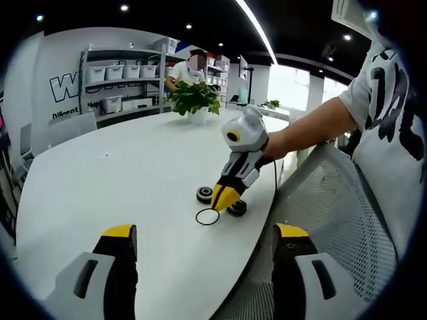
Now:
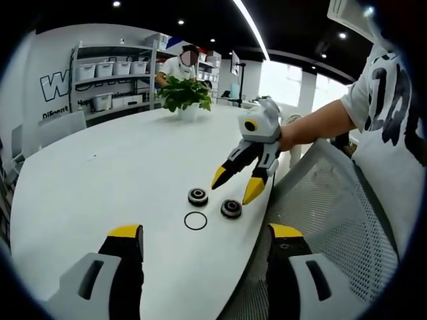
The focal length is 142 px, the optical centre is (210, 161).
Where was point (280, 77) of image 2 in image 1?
[288, 81]
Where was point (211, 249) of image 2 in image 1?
[215, 244]
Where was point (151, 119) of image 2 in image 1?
[160, 122]
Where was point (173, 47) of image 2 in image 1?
[182, 51]
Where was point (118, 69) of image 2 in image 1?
[128, 73]
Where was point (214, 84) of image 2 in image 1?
[223, 88]
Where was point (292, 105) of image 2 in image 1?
[300, 109]
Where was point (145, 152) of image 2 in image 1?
[155, 153]
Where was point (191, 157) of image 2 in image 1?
[200, 158]
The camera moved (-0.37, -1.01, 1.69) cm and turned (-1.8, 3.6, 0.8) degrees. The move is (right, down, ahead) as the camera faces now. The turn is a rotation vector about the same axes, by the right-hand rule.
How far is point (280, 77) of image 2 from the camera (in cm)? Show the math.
Same point in image 1: (288, 81)
Lens distortion: too large to triangulate
Depth ≈ 415.1 cm
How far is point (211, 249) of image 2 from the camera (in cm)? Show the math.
Same point in image 1: (215, 244)
Lens distortion: too large to triangulate
Depth ≈ 20.3 cm
